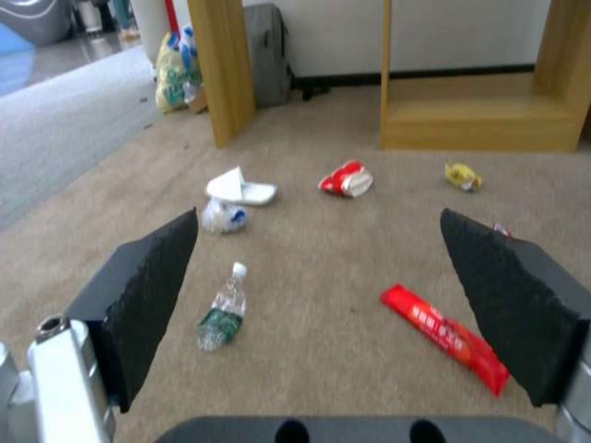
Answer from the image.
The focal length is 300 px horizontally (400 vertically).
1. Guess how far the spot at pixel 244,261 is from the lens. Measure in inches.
30.5
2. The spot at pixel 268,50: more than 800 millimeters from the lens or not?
yes
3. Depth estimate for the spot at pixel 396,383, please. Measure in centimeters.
51.0
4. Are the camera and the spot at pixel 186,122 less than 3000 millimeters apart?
yes
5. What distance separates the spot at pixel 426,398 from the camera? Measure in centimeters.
48.9
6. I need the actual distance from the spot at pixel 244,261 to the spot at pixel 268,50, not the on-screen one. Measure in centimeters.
104.3
